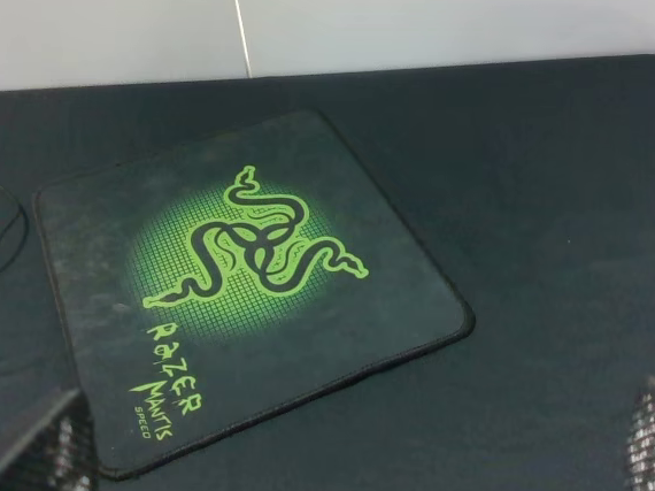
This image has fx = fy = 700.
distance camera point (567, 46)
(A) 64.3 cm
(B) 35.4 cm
A
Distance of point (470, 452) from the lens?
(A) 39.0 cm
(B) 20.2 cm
A
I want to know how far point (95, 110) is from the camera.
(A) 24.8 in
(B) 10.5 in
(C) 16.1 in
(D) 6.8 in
A
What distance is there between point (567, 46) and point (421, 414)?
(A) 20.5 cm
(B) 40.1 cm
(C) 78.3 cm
B
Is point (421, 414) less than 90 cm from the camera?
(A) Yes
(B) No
A
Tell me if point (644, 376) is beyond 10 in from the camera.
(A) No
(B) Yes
B
